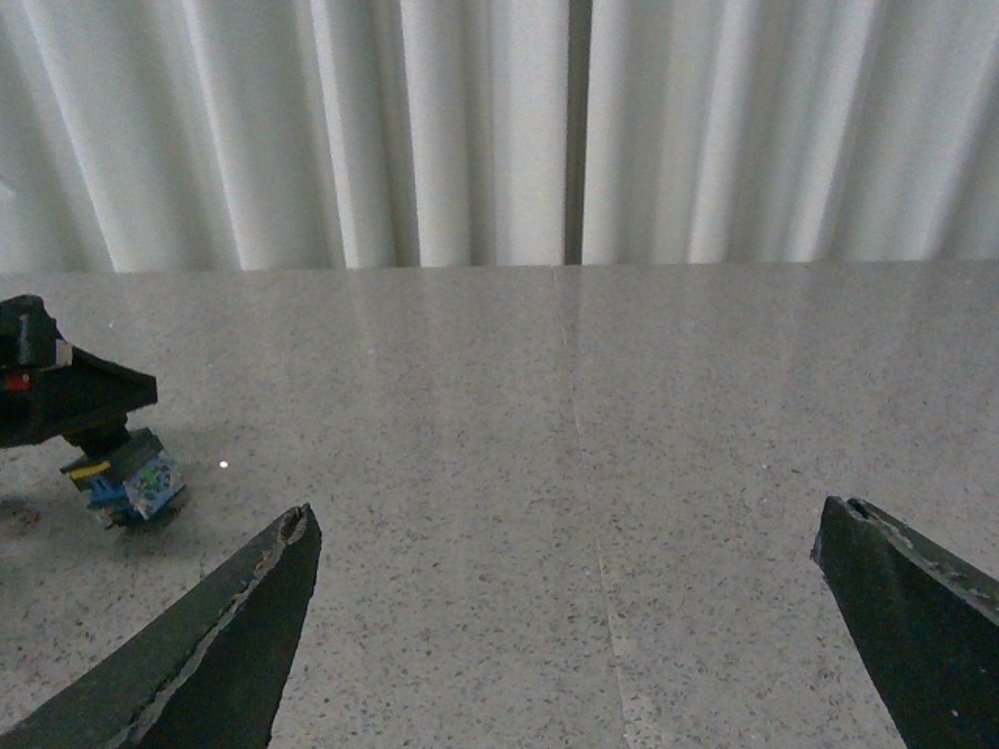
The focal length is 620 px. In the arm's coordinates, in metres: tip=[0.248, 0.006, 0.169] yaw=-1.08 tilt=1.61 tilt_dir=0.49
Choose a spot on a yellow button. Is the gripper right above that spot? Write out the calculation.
Yellow button: at (91, 470)
Where the gripper would land: below the picture
Error right in the picture ≈ -0.210 m
Error up in the picture ≈ 0.165 m
Picture right, in the arm's axes = (cos(yaw), sin(yaw)) = (cos(-1.08), sin(-1.08)) = (0.471, -0.882)
Picture up, in the arm's axes = (-sin(yaw), cos(yaw)) = (0.882, 0.471)
Move = error right × picture right + error up × picture up = -0.210 × (0.471, -0.882) + 0.165 × (0.882, 0.471) = (0.047, 0.263) m
Goal = tip + move = (0.248, 0.006) + (0.047, 0.263) = (0.295, 0.269) m
Length of the move = √(0.047² + 0.263²) = 0.267 m
Lined up (within 0.02 m)? 0.267 ≥ 0.02, so no
